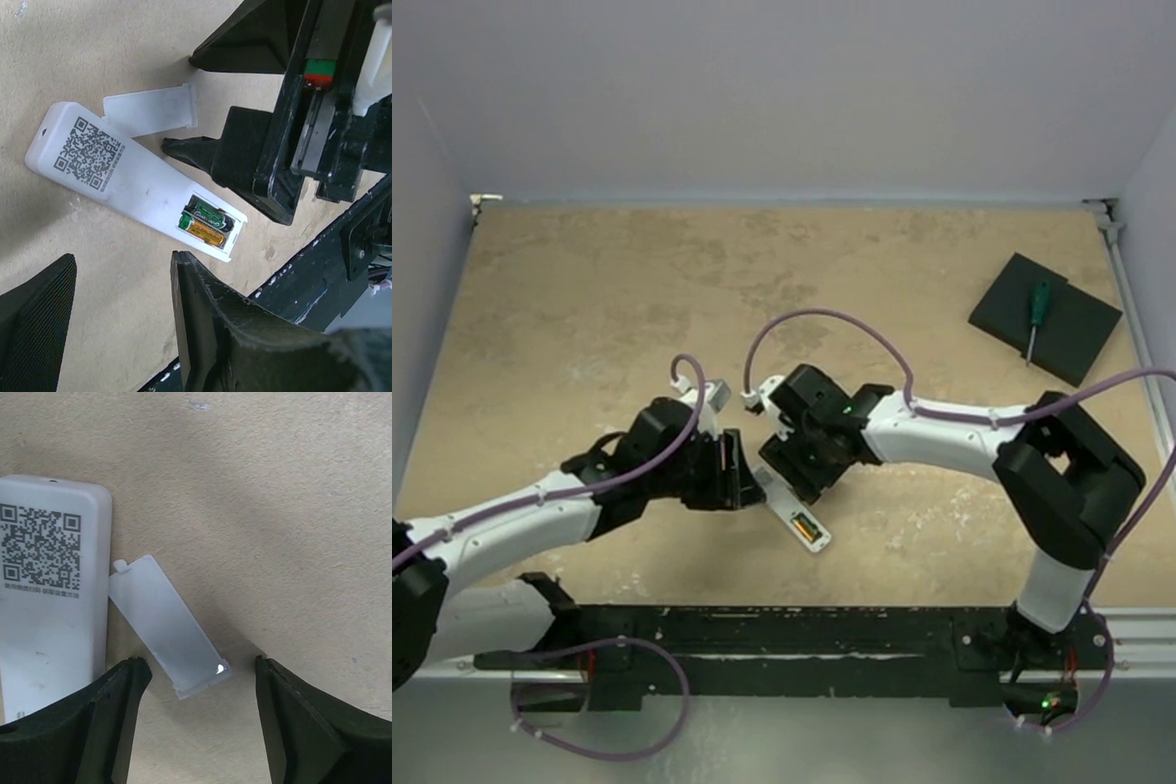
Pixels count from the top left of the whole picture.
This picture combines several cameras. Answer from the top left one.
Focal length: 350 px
How far is the white remote control at 122,176 from where the picture was taken?
(A) 4 centimetres
(B) 17 centimetres
(C) 8 centimetres
(B)
Give me the depth of pixel 68,297.
(A) 18 centimetres
(B) 12 centimetres
(B)
Give the depth of pixel 220,301 relative to the camera.
(A) 17 centimetres
(B) 9 centimetres
(C) 32 centimetres
(B)
How far is pixel 158,98 from where the picture was taken?
(A) 13 centimetres
(B) 20 centimetres
(B)
Pixel 103,242 vs pixel 73,188: is the first one farther from the camera?
(A) Yes
(B) No
(A)
What's the distance to pixel 169,178 from the camera position?
(A) 69 centimetres
(B) 29 centimetres
(C) 45 centimetres
(D) 19 centimetres
(D)
Estimate how far from the lens pixel 291,233 is.
(A) 55 centimetres
(B) 33 centimetres
(C) 12 centimetres
(D) 20 centimetres
(B)
Kindly provide the distance between the white remote control at 122,176 and pixel 291,233.
(A) 43 centimetres
(B) 21 centimetres
(B)
